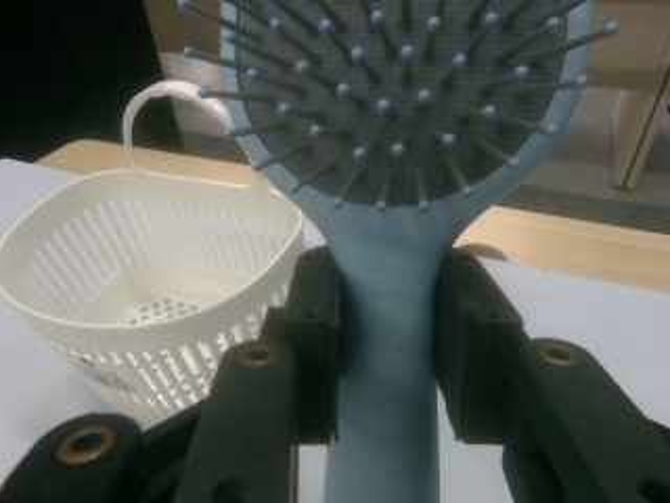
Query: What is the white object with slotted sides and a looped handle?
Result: A plastic basket
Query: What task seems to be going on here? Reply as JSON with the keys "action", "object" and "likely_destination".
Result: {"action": "pick and place", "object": "blue hairbrush", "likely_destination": "white basket"}
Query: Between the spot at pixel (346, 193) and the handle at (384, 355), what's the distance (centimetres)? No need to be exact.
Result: Around 3 centimeters, point to point.
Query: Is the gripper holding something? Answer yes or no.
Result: Yes
